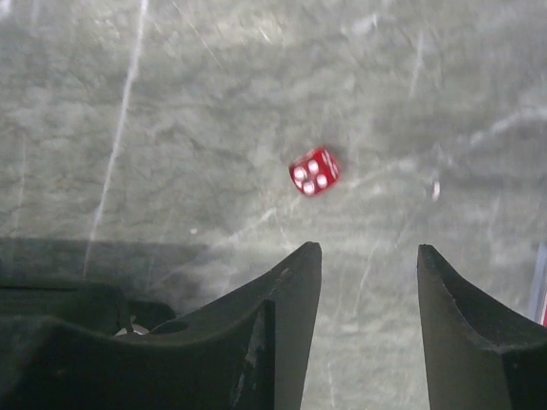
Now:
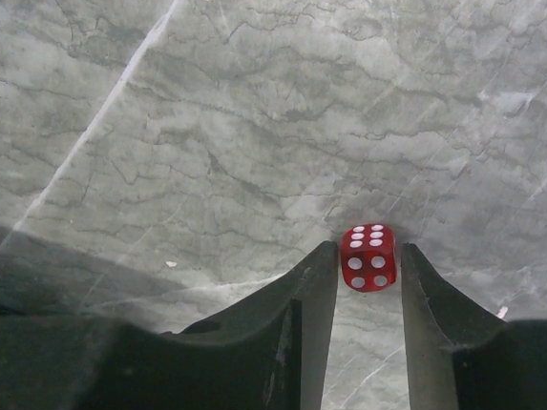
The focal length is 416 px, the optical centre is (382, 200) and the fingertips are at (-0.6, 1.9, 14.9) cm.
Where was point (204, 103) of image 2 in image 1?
[175, 105]
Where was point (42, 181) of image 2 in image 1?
[98, 197]
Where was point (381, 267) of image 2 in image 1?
[318, 169]
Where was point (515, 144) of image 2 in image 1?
[380, 53]
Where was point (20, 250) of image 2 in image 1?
[98, 254]
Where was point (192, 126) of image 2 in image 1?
[173, 123]
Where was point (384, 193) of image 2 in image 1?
[310, 123]
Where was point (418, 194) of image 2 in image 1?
[333, 116]
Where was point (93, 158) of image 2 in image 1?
[122, 170]
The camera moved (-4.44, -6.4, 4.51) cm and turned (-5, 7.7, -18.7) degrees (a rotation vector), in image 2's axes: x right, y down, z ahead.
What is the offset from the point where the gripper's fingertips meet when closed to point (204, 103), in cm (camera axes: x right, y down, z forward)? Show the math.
Match in image 1: (175, 105)
Lens distortion: small
Without the rotation = (175, 105) rotated by (5, -7.7, 18.7) degrees = (146, -21)
Disparity in y = -21 - 103 = -124 px
Pixels from centre = -21 - 200 = -221 px
Depth = (focal length * move down - pixels from centre * move ahead) / disparity = (416 * (-6.4) - (-221) * 4.51) / (-124) = (-2662.4 - (-996.71)) / (-124) = -1665.69 / (-124) = 13.4 cm
Right of the camera = (x - centre x) * depth / focal length = (204 - 382) * 13.4 / 416 = -5.7 cm
Down from the camera = (y - centre y) * depth / focal length = (103 - 200) * 13.4 / 416 = -3.1 cm
Offset = (right, down, depth) - fingertips = (-5.7, -3.1, 13.4) - (-0.6, 1.9, 14.9) = (-5.1, -5.0, -1.5) cm
Would the fingertips close on that exact spot? no
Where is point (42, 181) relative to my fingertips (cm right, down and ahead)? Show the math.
Match in image 1: (98, 197)
Lens distortion: small
Without the rotation = (98, 197) rotated by (5, -7.7, 18.7) degrees = (28, 46)
Disparity in y = 46 - 181 = -135 px
Pixels from centre = 46 - 200 = -154 px
Depth = (focal length * move down - pixels from centre * move ahead) / disparity = (416 * (-6.4) - (-154) * 4.51) / (-135) = (-2662.4 - (-694.54)) / (-135) = -1967.86 / (-135) = 14.6 cm
Right of the camera ≈ -12.1 cm
Down from the camera ≈ -0.7 cm
Offset = (right, down, depth) - fingertips = (-12.1, -0.7, 14.6) - (-0.6, 1.9, 14.9) = (-11.5, -2.6, -0.3) cm
Would the fingertips close on that exact spot? no
